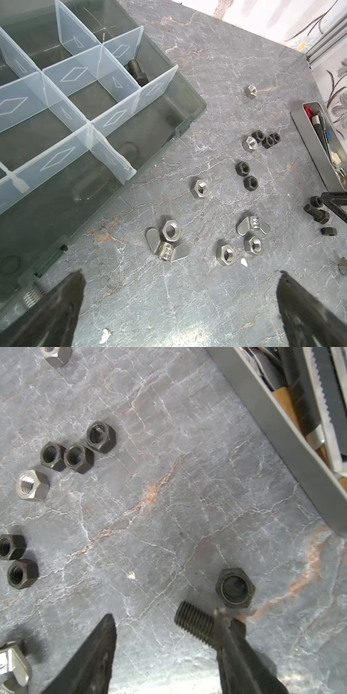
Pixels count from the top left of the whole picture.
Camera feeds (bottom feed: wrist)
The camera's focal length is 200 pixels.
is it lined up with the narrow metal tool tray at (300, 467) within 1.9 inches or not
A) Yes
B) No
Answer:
B) No
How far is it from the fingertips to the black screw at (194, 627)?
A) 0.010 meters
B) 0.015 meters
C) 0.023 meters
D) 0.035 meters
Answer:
D) 0.035 meters
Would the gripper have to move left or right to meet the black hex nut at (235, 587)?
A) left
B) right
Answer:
B) right
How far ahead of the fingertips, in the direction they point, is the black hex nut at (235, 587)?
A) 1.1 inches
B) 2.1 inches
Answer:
A) 1.1 inches
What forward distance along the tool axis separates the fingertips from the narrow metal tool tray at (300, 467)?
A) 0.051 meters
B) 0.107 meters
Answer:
A) 0.051 meters
